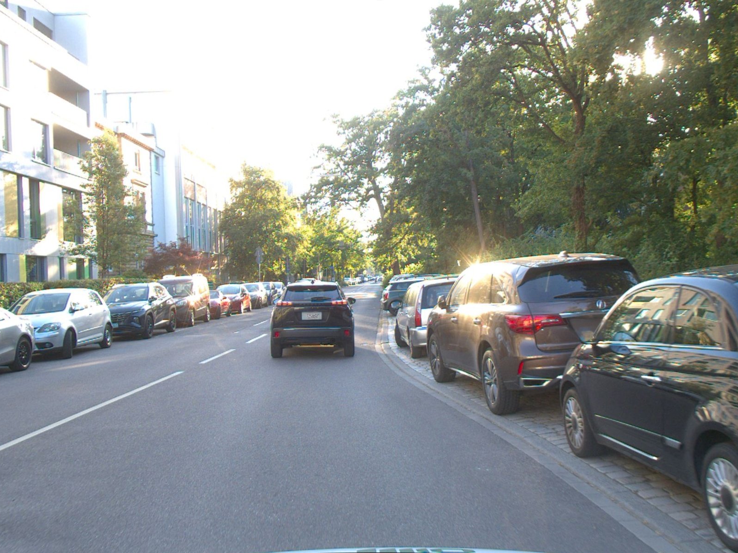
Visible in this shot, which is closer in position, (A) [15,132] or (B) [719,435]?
(B) [719,435]

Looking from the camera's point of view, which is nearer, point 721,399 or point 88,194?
point 721,399

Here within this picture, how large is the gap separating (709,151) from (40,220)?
3530 centimetres

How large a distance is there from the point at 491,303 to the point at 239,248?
219ft

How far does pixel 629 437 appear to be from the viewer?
546 cm

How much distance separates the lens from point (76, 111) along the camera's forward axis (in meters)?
43.6

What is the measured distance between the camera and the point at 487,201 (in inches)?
1405

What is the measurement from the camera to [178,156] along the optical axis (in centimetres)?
6540

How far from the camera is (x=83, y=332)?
18.1 m

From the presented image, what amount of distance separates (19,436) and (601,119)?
12838 mm

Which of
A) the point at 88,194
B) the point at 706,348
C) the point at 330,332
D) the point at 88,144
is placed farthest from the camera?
the point at 88,144

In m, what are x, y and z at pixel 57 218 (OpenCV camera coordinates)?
(-16.93, -3.02, 40.67)

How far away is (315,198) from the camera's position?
256 feet

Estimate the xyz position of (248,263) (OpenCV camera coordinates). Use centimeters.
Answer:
(-1219, -122, 7552)

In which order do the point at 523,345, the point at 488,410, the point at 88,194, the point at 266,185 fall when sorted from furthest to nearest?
the point at 266,185 → the point at 88,194 → the point at 488,410 → the point at 523,345

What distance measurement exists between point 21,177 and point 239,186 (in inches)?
1496

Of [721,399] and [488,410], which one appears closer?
[721,399]

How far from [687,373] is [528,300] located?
3.36 metres

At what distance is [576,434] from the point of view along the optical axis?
21.2 ft

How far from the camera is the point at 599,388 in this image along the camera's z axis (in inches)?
228

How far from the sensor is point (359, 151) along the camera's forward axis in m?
75.6

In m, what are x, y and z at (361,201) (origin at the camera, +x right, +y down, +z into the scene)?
(-0.73, -7.44, 77.10)

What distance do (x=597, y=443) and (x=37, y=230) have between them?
1493 inches
